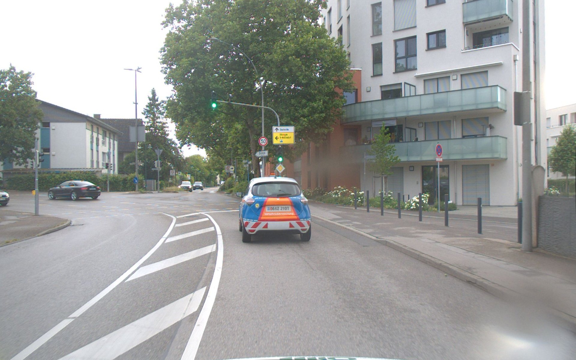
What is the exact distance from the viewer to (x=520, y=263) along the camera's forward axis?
312 inches

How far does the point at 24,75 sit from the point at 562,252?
181 feet

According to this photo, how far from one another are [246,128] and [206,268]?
3117 cm

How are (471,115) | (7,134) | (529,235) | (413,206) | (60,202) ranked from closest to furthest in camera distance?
(529,235), (413,206), (471,115), (60,202), (7,134)

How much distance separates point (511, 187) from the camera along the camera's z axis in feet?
99.7

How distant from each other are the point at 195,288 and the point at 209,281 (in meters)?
0.50

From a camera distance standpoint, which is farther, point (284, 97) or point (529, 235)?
point (284, 97)

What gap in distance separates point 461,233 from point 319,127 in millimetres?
20855

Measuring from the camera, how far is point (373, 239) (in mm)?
12215

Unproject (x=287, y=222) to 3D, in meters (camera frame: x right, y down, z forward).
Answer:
(-0.11, 0.98, 11.11)

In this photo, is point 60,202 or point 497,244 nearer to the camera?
point 497,244

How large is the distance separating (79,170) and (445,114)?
3880 cm

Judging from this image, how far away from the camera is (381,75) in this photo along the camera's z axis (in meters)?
35.7

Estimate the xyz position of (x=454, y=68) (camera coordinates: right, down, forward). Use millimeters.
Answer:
(10785, -6864, 32232)

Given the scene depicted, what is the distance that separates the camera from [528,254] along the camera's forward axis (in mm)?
8862

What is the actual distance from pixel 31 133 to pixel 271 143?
3296cm

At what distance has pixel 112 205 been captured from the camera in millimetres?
29637

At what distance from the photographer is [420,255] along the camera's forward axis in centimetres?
937

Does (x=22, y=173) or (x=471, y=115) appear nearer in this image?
(x=471, y=115)

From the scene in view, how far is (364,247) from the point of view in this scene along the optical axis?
1081cm

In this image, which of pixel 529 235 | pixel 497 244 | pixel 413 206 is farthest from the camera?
pixel 413 206

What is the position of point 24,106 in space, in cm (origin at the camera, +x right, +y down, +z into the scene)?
(-2948, -738, 5323)

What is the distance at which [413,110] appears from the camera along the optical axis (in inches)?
1265
